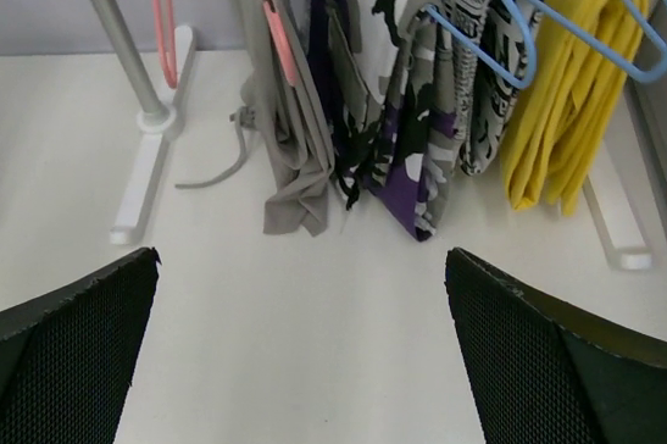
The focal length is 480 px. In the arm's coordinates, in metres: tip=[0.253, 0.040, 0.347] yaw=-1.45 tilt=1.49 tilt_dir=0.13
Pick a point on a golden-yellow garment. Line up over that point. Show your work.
Golden-yellow garment: pixel (572, 78)
Going straight down, the gripper lands at: (356, 434)
Error right in the image ~ 0.181 m
Error up in the image ~ 0.200 m
Image right, in the arm's axes = (cos(yaw), sin(yaw)) = (cos(-1.45), sin(-1.45)) = (0.121, -0.993)
Image up, in the arm's axes = (-sin(yaw), cos(yaw)) = (0.993, 0.121)
Move = error right * image right + error up * image up = 0.181 * (0.121, -0.993) + 0.200 * (0.993, 0.121) = (0.221, -0.156) m
Goal = tip + move = (0.253, 0.040) + (0.221, -0.156) = (0.474, -0.116) m
Distance to move = sqrt(0.221**2 + (-0.156)**2) = 0.271 m
Already lined up (within 0.02 m)? 0.271 >= 0.02, so no
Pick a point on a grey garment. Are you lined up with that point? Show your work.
Grey garment: pixel (285, 139)
Going straight down, the gripper lands at: (356, 434)
Error right in the image ~ -0.043 m
Error up in the image ~ 0.224 m
Image right, in the arm's axes = (cos(yaw), sin(yaw)) = (cos(-1.45), sin(-1.45)) = (0.121, -0.993)
Image up, in the arm's axes = (-sin(yaw), cos(yaw)) = (0.993, 0.121)
Move = error right * image right + error up * image up = -0.043 * (0.121, -0.993) + 0.224 * (0.993, 0.121) = (0.217, 0.070) m
Goal = tip + move = (0.253, 0.040) + (0.217, 0.070) = (0.470, 0.110) m
Distance to move = sqrt(0.217**2 + 0.070**2) = 0.228 m
Lined up (within 0.02 m)? 0.228 >= 0.02, so no
